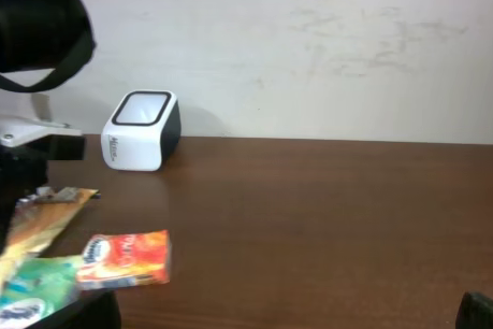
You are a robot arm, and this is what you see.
how long the orange packet at (126, 260) in real life
No need to be exact.
=> 7 cm
What is the distance between the orange packet at (126, 260) and the green packet at (40, 289), measured point to point? No need to be exact.
=> 7 cm
